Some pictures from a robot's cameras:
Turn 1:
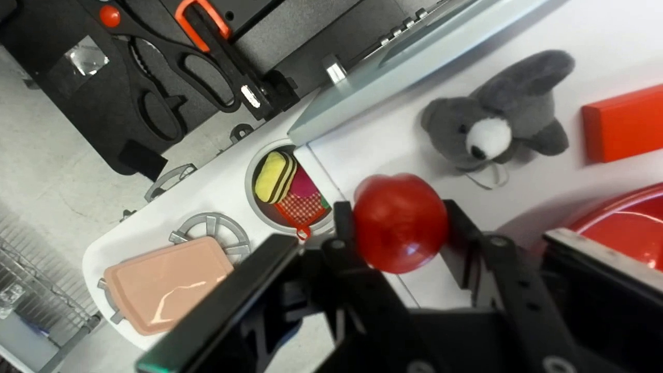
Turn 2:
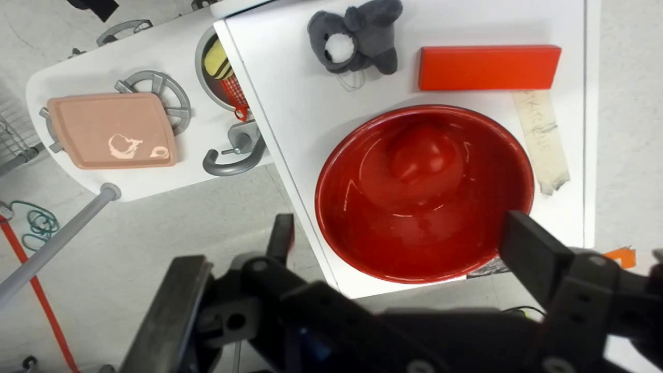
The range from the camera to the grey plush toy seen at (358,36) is 24.4 cm.
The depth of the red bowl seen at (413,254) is 32.6 cm.
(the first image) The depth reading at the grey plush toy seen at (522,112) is 16.7 cm.
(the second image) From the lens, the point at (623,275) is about 11.9 cm away.
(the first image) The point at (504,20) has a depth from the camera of 13.9 cm.
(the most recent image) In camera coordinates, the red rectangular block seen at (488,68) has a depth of 26.6 cm.
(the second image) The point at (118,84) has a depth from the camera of 69.1 cm.
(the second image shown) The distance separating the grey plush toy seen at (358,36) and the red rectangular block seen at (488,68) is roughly 9.7 cm.
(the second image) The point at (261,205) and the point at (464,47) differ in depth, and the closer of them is the point at (464,47).
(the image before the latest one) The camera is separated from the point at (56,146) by 111.0 cm.
